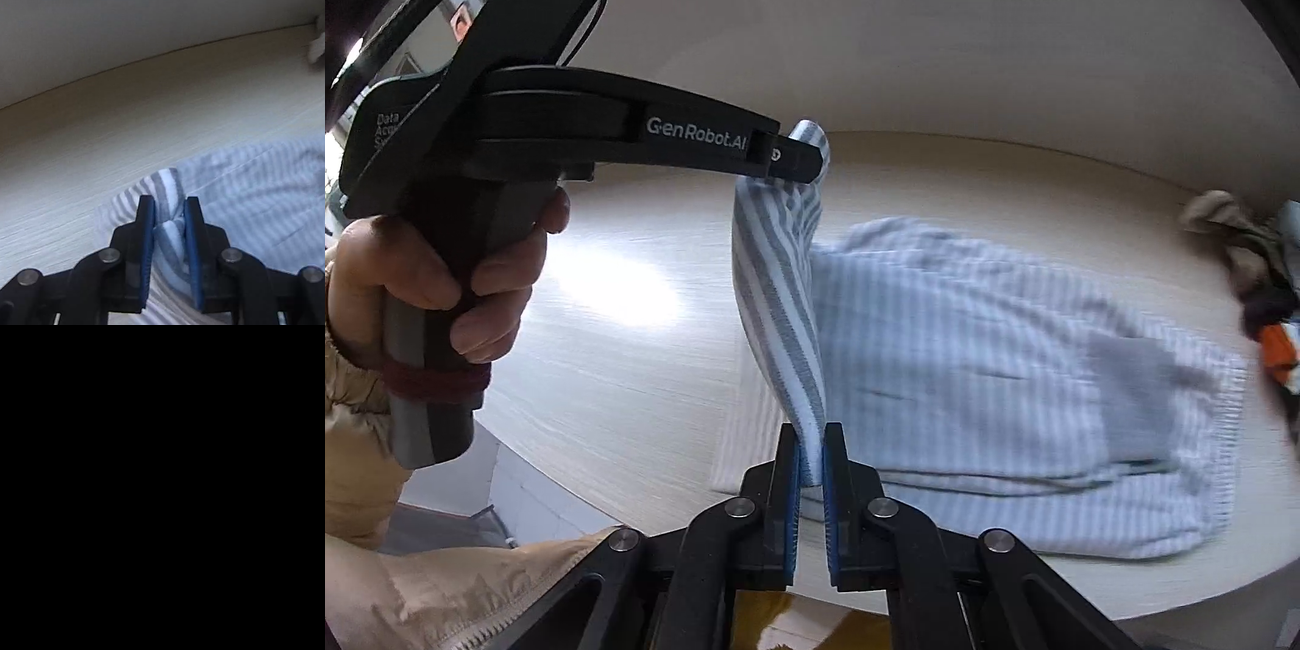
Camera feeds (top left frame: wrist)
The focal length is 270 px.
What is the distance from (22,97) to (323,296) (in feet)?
1.001

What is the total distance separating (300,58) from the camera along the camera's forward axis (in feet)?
1.173

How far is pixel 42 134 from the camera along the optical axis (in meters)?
0.260

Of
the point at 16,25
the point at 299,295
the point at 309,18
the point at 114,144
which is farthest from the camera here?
the point at 309,18

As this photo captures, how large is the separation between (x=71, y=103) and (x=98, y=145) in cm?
5.9

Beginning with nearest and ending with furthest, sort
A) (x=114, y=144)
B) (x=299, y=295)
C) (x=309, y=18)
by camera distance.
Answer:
1. (x=299, y=295)
2. (x=114, y=144)
3. (x=309, y=18)

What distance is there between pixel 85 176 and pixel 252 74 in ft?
0.810

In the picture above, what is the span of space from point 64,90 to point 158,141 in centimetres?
12.3

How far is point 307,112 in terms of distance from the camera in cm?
32.4

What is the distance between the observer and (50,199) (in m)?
0.238

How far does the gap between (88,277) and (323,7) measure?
20.14 inches

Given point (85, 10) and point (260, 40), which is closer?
point (85, 10)

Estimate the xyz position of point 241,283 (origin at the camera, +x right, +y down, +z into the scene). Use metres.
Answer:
(0.022, 0.035, 0.069)

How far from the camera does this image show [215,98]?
305mm

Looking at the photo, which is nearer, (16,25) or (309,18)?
(16,25)

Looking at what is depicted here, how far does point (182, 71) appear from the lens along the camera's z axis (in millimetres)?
311

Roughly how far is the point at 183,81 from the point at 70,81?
0.132 meters

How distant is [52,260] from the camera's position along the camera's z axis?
0.218 metres

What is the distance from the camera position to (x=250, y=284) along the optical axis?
68mm

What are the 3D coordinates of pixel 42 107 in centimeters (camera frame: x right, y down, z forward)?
(-13.3, -5.9, 26.9)

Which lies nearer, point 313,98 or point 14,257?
point 14,257

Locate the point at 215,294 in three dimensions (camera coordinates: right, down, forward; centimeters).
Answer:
(1.5, 3.9, 7.0)

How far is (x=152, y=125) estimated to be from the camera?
10.96 inches
